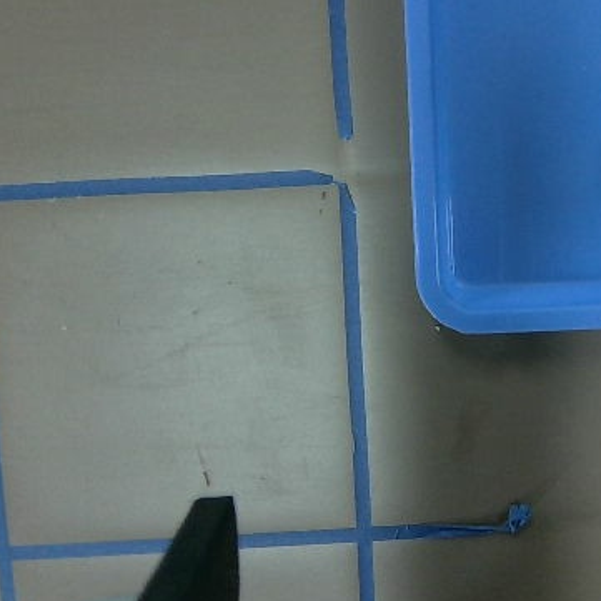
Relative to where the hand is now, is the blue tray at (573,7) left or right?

right

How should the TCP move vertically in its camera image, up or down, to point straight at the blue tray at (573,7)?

up

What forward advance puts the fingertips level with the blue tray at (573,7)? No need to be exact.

34 cm

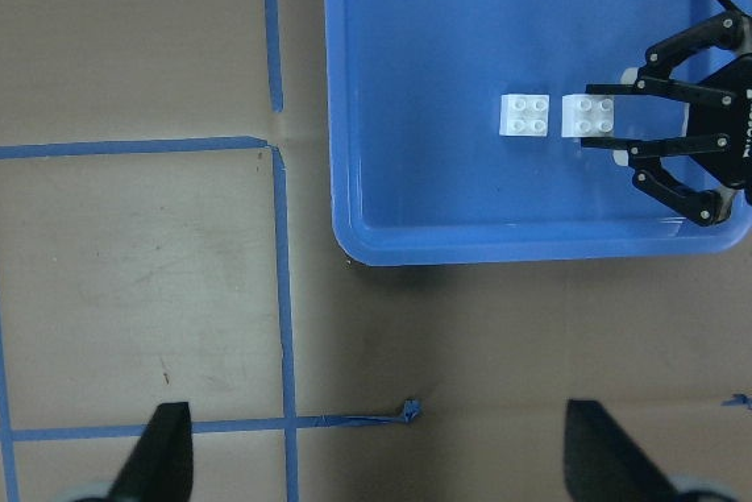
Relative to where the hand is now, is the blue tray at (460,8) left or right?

right

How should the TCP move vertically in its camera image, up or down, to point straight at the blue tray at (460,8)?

up

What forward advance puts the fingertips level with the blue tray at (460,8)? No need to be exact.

34 cm

